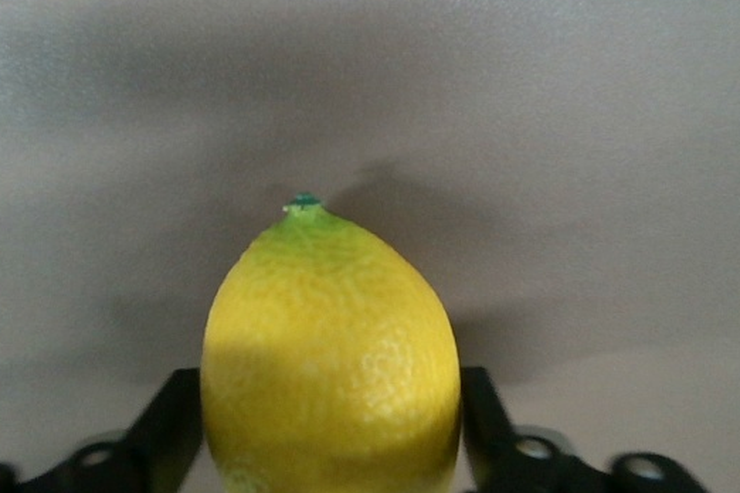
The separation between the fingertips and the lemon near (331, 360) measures 0.052 m.
